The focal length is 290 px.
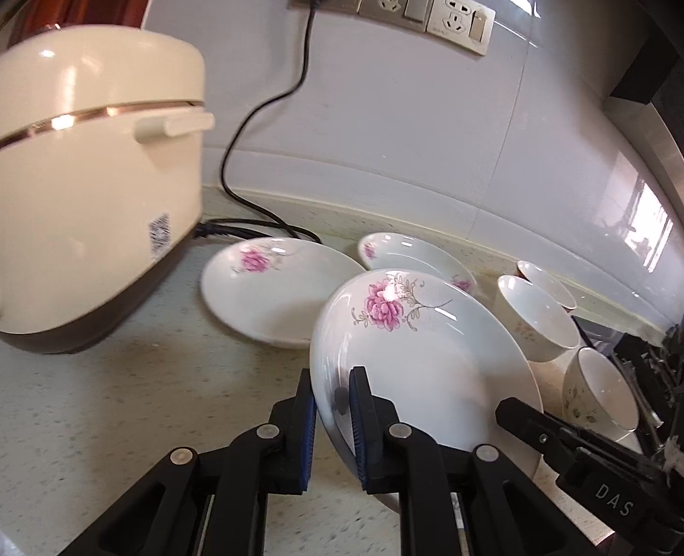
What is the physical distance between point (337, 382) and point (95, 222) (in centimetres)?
15.4

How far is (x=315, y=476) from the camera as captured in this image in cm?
12.3

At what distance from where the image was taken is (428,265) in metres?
0.36

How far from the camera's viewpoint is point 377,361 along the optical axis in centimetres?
14.8

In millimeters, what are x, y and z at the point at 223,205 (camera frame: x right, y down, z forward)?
(-156, -98, 348)

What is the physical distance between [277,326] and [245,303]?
3.6 cm

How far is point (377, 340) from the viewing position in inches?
6.18

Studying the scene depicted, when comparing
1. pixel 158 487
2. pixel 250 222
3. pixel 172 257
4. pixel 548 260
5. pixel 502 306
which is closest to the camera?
pixel 158 487

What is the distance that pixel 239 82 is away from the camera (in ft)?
0.90

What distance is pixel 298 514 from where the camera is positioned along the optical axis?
0.336 feet

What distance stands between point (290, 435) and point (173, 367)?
12.4cm

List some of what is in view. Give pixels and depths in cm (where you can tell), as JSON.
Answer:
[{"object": "pink flower", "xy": [384, 309], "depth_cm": 16.9}, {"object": "cream rice cooker", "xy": [72, 177]}]

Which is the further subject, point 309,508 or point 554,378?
point 554,378

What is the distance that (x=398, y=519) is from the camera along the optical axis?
10.7cm

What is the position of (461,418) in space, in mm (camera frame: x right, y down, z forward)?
(71, 81, 142)

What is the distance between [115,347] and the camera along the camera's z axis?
0.15m

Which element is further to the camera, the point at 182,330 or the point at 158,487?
the point at 182,330

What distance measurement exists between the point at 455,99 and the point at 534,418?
13.52 inches
